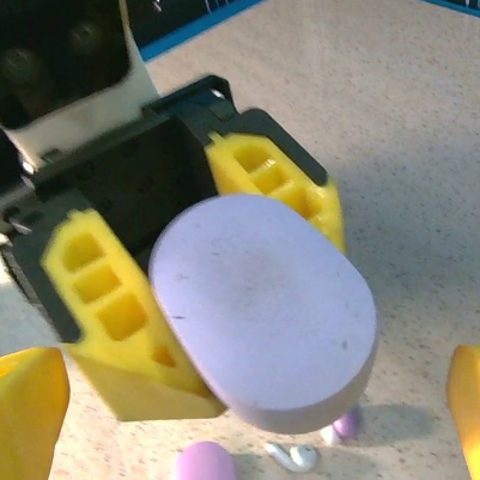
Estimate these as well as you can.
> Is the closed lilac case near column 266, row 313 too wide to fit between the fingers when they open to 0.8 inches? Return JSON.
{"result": true}
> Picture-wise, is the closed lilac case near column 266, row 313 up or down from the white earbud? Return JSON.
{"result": "up"}
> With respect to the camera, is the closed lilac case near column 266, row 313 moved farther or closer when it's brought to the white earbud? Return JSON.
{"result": "farther"}
